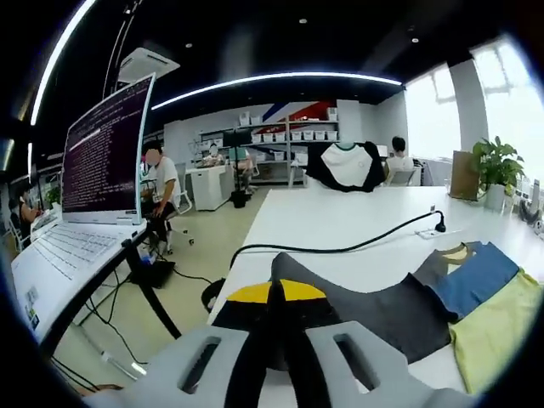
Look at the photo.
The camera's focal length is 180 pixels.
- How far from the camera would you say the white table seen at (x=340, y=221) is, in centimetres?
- About 49.1 centimetres.
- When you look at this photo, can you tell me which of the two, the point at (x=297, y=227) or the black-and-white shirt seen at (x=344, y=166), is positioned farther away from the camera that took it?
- The black-and-white shirt seen at (x=344, y=166) is the more distant one.
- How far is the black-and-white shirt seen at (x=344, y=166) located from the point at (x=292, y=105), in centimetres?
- Just about 466.3 centimetres.
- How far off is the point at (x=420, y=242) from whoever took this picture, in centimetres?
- The depth is 31.6 centimetres.
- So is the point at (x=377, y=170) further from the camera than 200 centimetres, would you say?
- No
